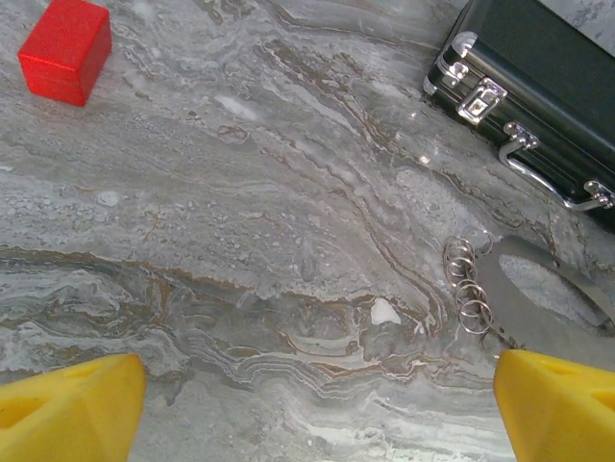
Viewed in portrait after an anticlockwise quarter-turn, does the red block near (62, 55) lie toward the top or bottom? bottom
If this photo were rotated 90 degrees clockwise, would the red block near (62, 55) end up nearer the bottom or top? top
